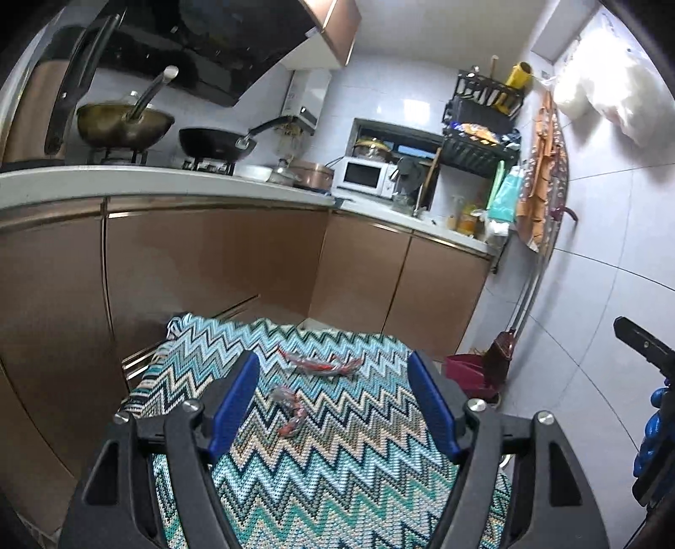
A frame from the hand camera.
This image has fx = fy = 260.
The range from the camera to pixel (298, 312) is 139 centimeters.
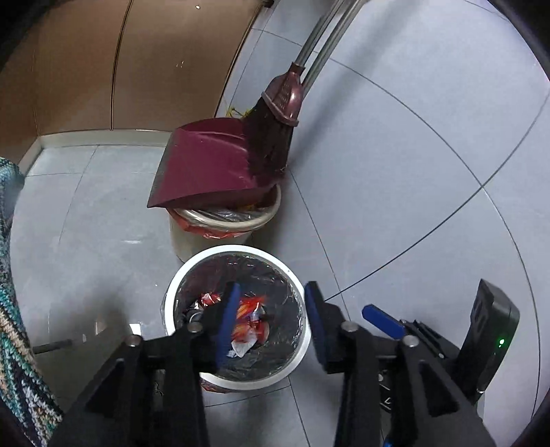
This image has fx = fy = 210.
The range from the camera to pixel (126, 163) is 68 centimeters.
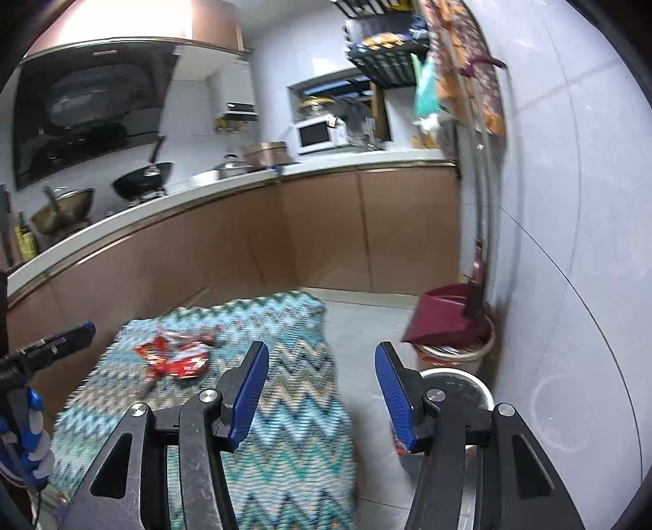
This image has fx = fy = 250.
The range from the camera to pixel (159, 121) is 95 centimeters.
